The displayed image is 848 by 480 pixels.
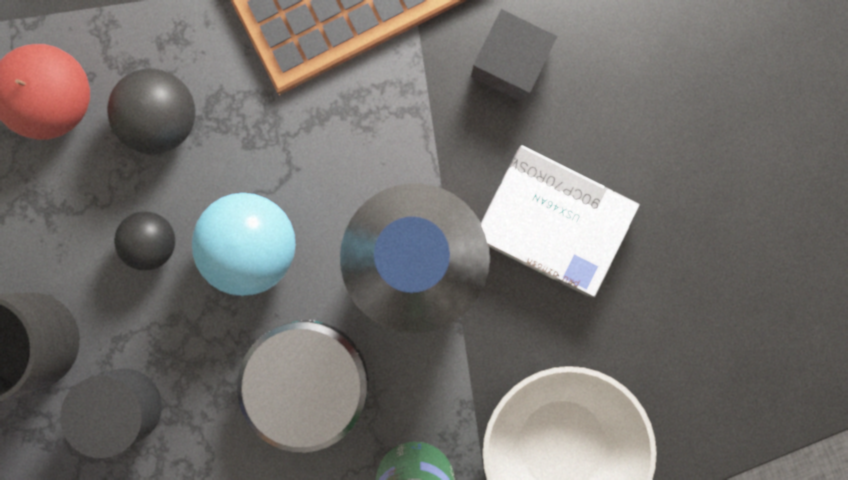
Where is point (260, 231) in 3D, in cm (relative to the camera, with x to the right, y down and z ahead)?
(-10.3, -0.5, 64.4)

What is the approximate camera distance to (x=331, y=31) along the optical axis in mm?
694

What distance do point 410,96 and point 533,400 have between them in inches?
8.84

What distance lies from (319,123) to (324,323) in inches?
5.43

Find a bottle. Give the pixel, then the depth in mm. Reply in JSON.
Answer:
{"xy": [414, 258], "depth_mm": 405}

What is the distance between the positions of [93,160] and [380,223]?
0.309 meters

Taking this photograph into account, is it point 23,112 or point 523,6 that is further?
point 523,6

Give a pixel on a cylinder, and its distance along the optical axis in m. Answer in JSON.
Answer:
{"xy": [110, 412], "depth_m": 0.652}

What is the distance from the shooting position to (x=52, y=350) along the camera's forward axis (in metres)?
0.653

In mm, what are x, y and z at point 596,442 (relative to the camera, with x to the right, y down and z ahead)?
(118, 138, 700)

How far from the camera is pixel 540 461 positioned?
0.700 m

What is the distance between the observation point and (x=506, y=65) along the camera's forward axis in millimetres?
670

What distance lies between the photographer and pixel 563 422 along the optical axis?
70.0 centimetres

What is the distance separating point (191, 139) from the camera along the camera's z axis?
0.708 meters

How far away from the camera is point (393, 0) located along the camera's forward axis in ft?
2.278

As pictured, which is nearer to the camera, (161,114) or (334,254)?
(161,114)

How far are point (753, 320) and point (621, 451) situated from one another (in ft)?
0.422

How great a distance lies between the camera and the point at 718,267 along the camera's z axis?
708 millimetres
